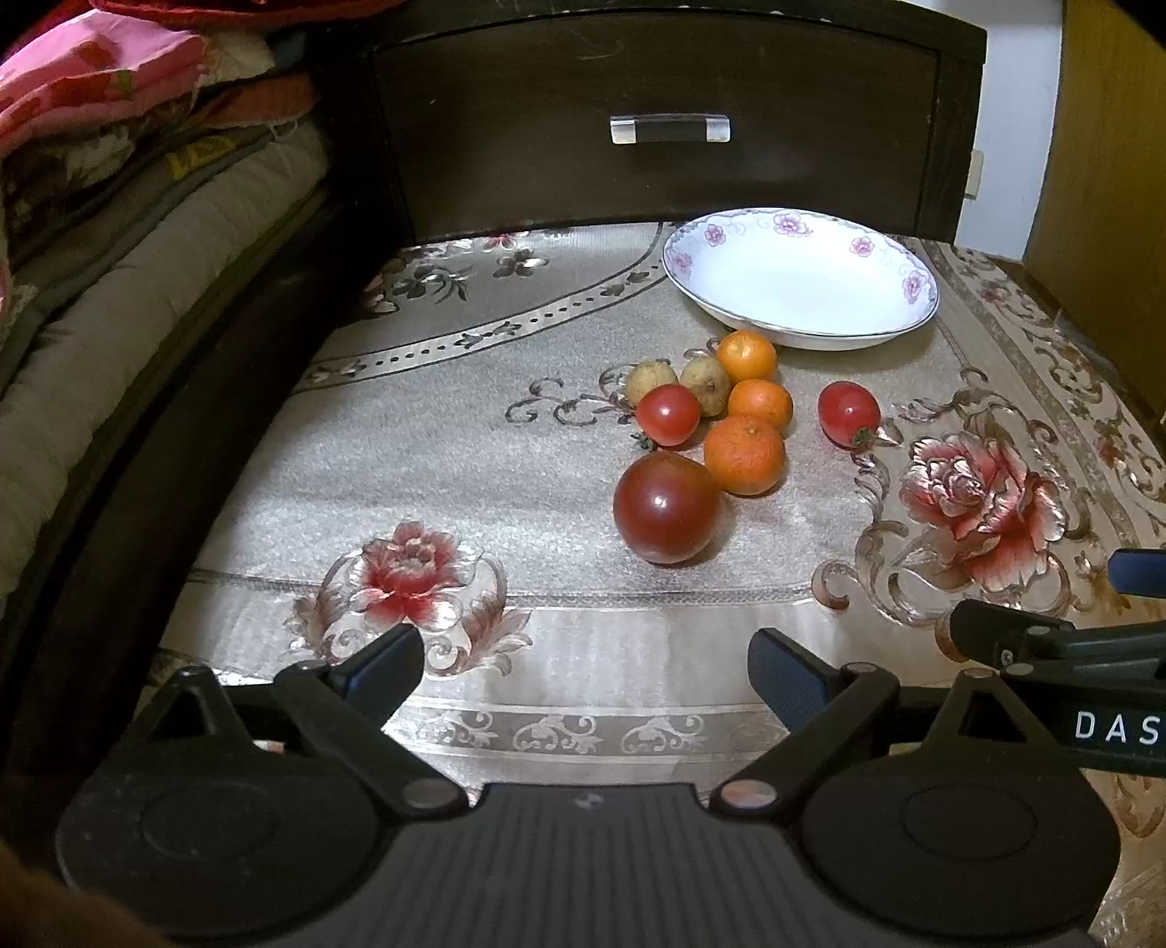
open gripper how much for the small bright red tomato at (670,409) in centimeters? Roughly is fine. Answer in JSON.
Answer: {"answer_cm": 3}
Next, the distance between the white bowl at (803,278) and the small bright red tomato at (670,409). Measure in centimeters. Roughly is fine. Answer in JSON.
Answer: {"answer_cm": 19}
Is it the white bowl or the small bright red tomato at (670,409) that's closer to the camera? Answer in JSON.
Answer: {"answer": "small bright red tomato"}
